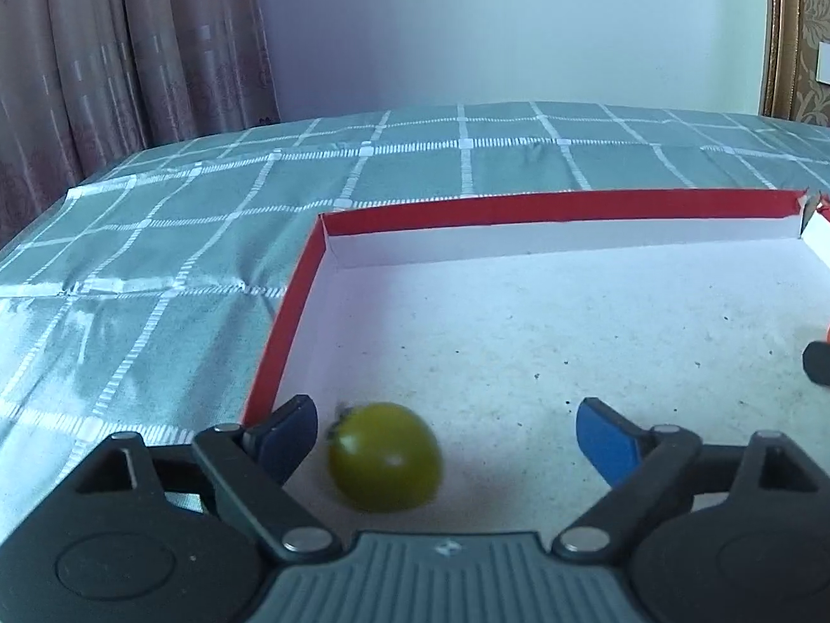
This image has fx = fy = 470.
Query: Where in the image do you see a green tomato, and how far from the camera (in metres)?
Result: (386,457), 0.127 metres
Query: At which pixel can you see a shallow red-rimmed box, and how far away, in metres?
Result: (289,325), 0.184 metres
